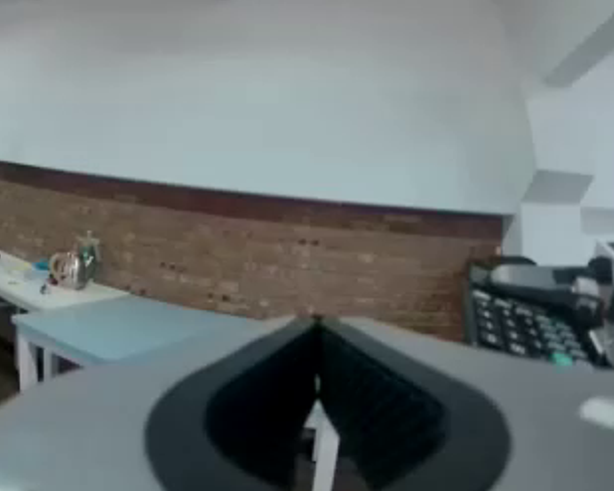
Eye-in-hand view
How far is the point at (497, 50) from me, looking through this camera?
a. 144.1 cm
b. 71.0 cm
a.
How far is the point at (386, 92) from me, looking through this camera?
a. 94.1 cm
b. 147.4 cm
b.
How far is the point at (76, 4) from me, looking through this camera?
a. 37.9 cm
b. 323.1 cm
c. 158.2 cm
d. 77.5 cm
c.
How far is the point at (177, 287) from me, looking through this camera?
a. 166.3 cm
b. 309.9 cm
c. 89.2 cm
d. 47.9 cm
a.
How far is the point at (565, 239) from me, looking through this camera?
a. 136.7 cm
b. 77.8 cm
a.
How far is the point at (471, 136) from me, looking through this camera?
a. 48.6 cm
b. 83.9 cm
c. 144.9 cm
c.
